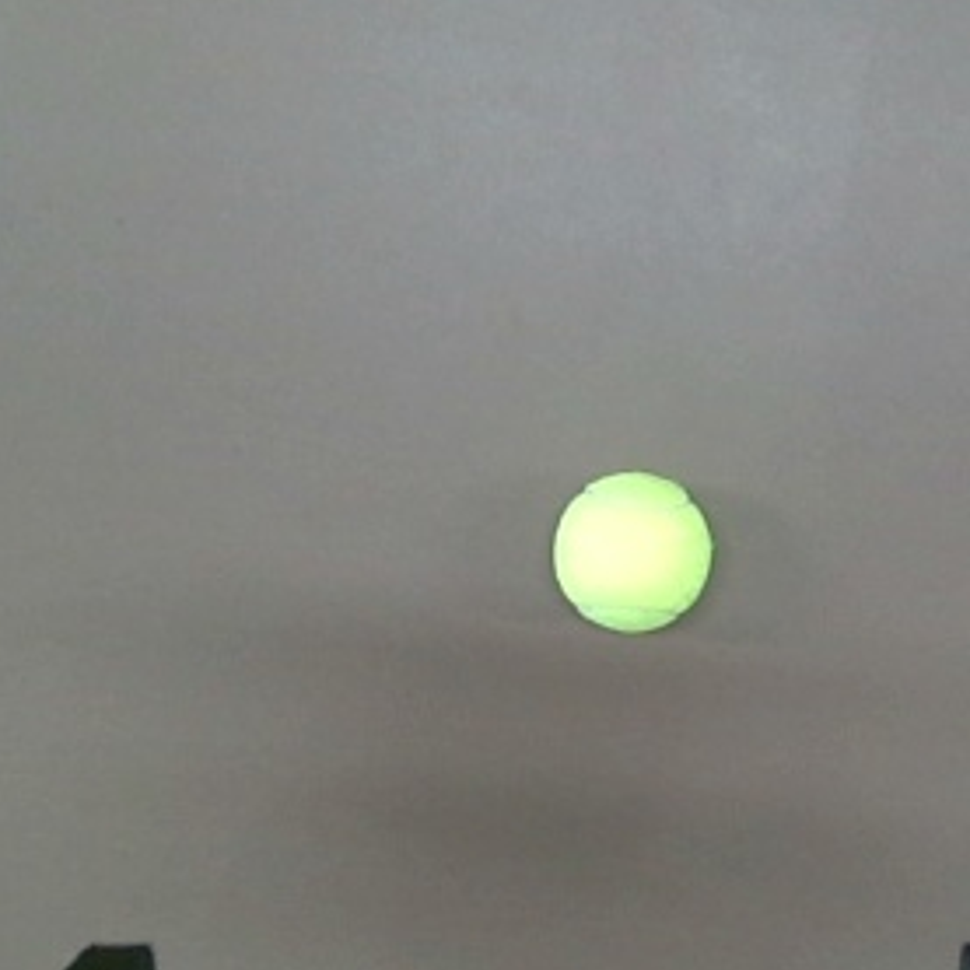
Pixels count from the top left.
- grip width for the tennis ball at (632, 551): 6.5 centimeters
